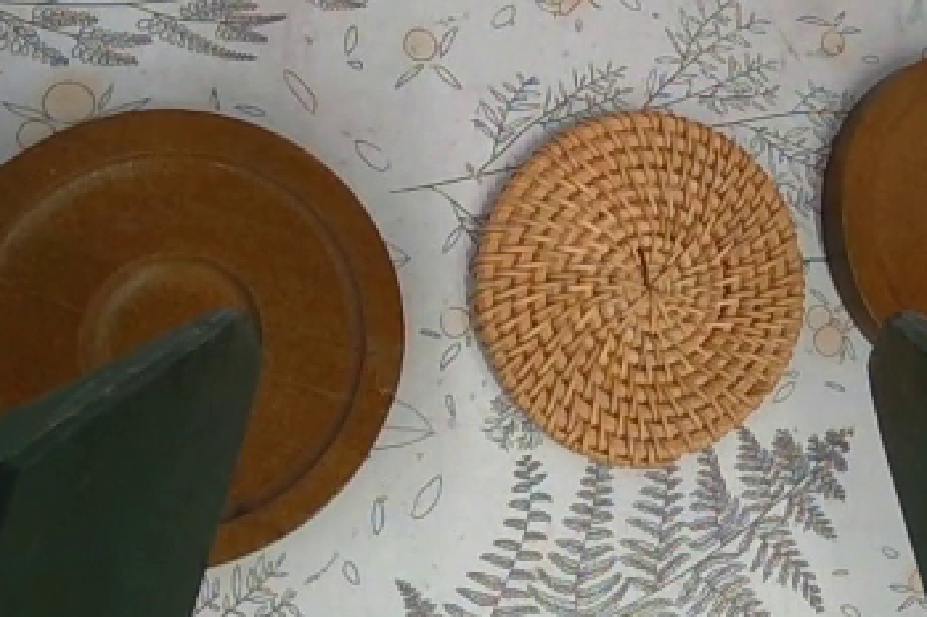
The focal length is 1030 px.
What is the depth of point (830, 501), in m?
0.31
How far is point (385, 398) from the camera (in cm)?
25.6
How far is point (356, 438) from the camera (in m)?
0.25
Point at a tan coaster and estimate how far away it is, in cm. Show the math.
Pixel: (636, 268)
Edge pixels: (521, 405), (759, 167)
Size in pixels = √((759 - 521)² + (405 - 167)²) = 337 px
Actual size ≈ 9.8 cm
Depth = focal length × actual size / size in pixels = 1030 × 9.8 / 337 = 30.0 cm
